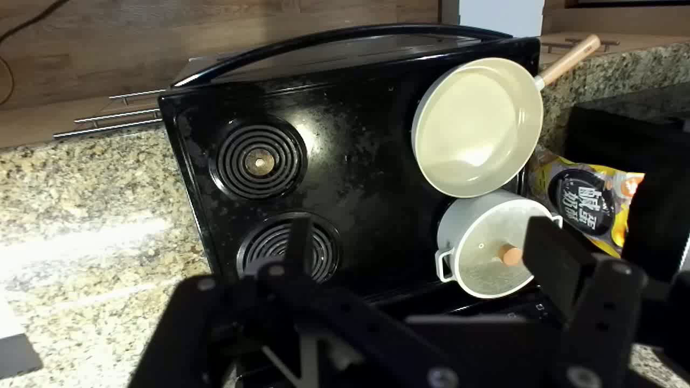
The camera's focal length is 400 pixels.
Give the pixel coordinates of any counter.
81,184
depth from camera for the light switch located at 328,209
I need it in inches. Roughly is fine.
Not in view.
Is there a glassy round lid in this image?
Yes.
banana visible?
No.
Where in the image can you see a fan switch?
Fan switch not found.
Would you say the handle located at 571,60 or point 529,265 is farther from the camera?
handle located at 571,60
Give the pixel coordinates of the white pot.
461,223
